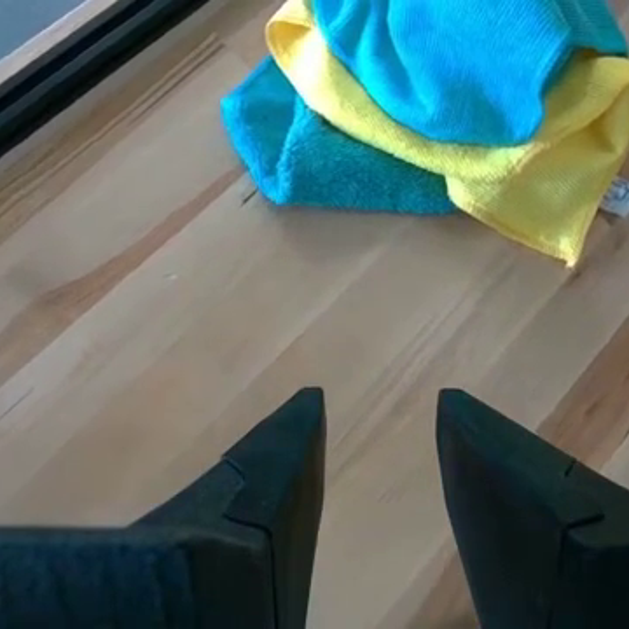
- Along the approach direction, how far must the gripper still advance to reach the teal-blue microfiber towel @ 455,62? (in centimeters)
- about 21.2 centimetres
- Is the teal-blue microfiber towel @ 455,62 positioned to the left or right of the gripper in this frame?
- right
- In this image, how far are the gripper's fingertips from the yellow towel @ 528,186? (in centimeters)
- about 24.9 centimetres
- Up or down in the image to point at the teal-blue microfiber towel @ 455,62?
- up
